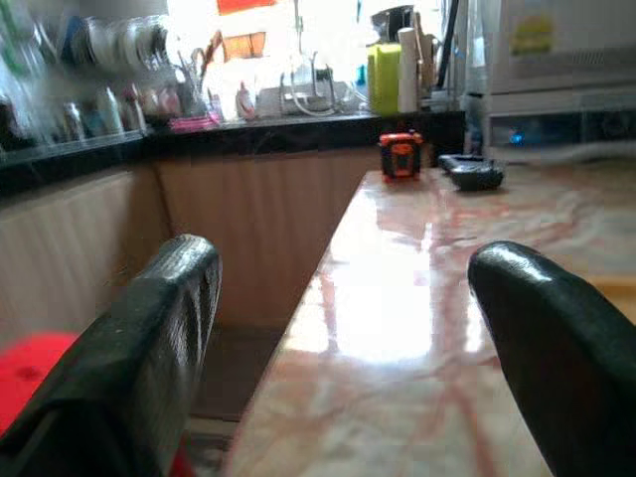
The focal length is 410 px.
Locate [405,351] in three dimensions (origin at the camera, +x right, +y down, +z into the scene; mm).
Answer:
(58, 79, 280)

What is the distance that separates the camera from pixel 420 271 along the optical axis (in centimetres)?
40.0

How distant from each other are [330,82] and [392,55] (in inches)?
13.16

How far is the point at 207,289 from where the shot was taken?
92 millimetres

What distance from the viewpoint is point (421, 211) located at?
0.584m

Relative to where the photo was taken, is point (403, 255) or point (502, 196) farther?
point (502, 196)

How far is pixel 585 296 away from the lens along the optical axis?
72mm

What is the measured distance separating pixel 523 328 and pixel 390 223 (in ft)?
1.534

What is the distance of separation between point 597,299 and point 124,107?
5.037 feet

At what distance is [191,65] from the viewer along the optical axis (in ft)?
4.621

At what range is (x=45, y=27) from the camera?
1179 mm

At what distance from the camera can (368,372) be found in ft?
0.859

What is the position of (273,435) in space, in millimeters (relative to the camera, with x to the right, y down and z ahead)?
(-26, 108, 218)

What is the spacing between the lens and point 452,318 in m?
0.318

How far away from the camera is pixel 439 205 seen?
1.986ft

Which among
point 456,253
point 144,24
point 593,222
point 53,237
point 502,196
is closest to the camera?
point 456,253

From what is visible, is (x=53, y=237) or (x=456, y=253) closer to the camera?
(x=456, y=253)

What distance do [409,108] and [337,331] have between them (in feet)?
2.855

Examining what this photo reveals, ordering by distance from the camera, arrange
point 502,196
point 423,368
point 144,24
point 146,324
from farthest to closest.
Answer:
1. point 144,24
2. point 502,196
3. point 423,368
4. point 146,324

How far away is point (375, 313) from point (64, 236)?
0.975 m

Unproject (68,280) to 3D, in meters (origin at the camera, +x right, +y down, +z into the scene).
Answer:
(-0.652, 0.112, 1.027)

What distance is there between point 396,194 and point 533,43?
1.534 ft
